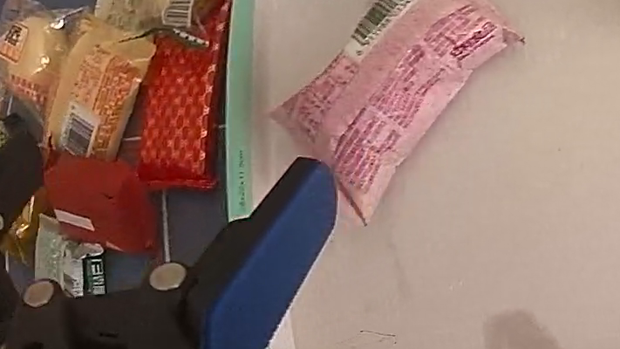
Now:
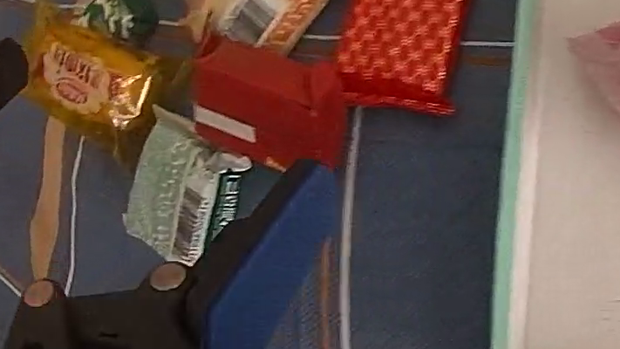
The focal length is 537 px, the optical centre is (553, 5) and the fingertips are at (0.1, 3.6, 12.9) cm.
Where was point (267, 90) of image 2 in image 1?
[89, 190]
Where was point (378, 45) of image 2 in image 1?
[161, 140]
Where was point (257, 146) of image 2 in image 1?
[97, 233]
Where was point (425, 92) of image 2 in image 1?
[193, 172]
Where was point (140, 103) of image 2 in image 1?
[31, 213]
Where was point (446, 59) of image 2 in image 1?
[204, 143]
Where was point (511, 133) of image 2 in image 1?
[235, 201]
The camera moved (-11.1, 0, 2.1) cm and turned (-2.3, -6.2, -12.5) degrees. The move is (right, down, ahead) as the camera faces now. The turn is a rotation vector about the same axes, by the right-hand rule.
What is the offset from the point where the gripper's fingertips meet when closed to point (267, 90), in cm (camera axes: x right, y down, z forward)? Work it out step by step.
In image 1: (89, 190)
Lens distortion: too large to triangulate
Depth by eye ≈ 17.8 cm
Right of the camera ≈ -10.7 cm
Down from the camera ≈ 3.1 cm
From the fingertips = (right, down, depth) − fingertips = (-10.7, 3.1, 17.8) − (0.1, 3.6, 12.9) = (-10.8, -0.5, 4.9) cm
Is that point where the fingertips would close? no
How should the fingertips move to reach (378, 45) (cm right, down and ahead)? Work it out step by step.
In image 1: (161, 140)
Lens distortion: too large to triangulate
Depth by eye ≈ 21.4 cm
Right of the camera ≈ -7.3 cm
Down from the camera ≈ 1.7 cm
From the fingertips = (right, down, depth) − fingertips = (-7.3, 1.7, 21.4) − (0.1, 3.6, 12.9) = (-7.4, -1.9, 8.5) cm
Is that point where the fingertips would close? no
